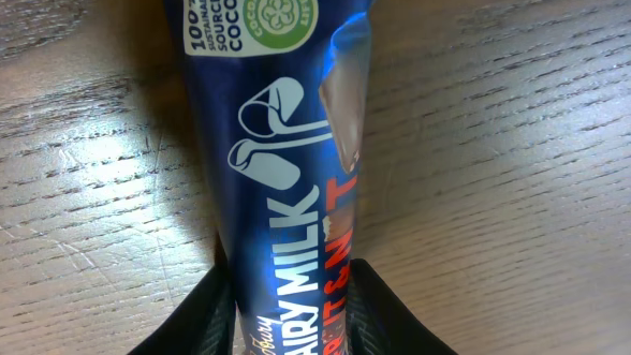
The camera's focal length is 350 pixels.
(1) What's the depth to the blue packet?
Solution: ~2.0 in.
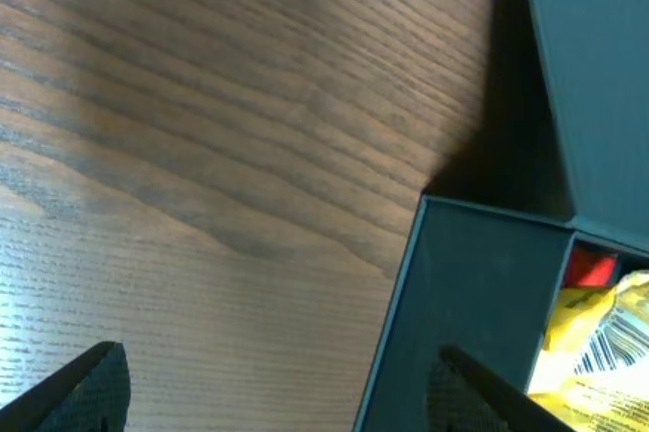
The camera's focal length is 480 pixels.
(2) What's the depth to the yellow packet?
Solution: ~8.1 in.
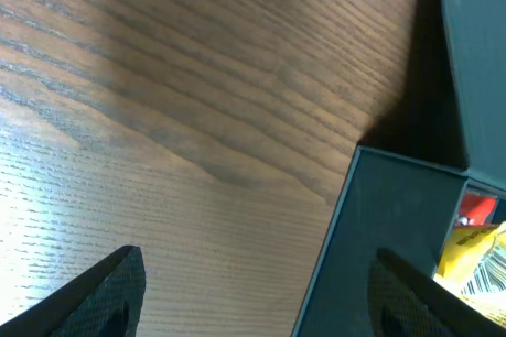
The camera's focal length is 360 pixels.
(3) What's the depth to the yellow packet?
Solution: ~8.0 in.
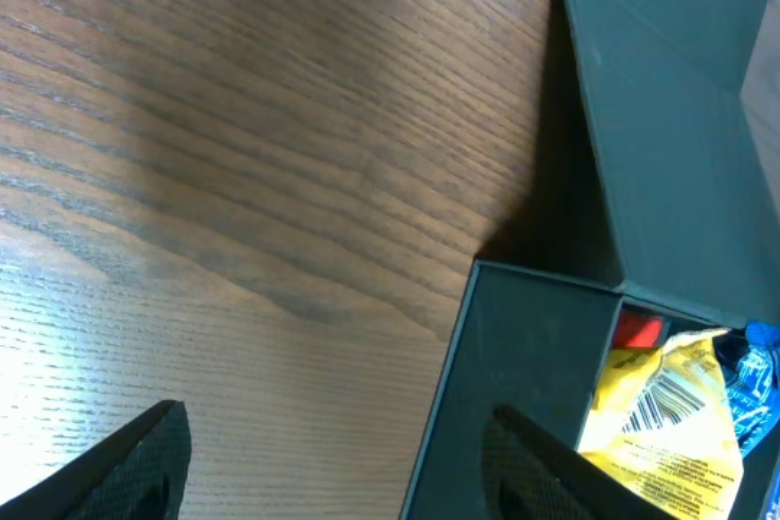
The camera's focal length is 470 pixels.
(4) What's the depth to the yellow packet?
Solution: ~8.3 in.
